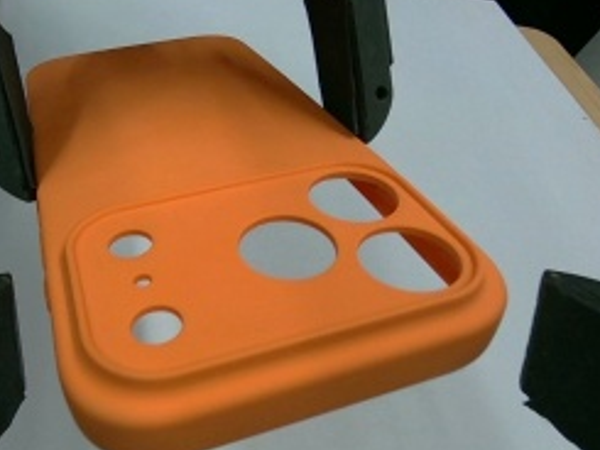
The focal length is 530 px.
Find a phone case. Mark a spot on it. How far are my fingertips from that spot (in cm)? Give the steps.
Where the fingertips would meet: at (266, 299), depth ~ 11.2 cm
Phone case: at (258, 321), depth ~ 6.9 cm
Forward = object depth - fingertip depth = 6.9 - 11.2 = -4.3 cm
Right of the fingertips ~ -0.4 cm
Down from the fingertips ~ 0.0 cm
Distance = sqrt(forward**2 + right**2 + down**2) = sqrt((-4.3)**2 + (-0.4)**2 + 0.0**2) = 4.3 cm
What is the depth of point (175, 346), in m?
0.07
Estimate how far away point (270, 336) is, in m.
0.07
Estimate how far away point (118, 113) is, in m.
0.13
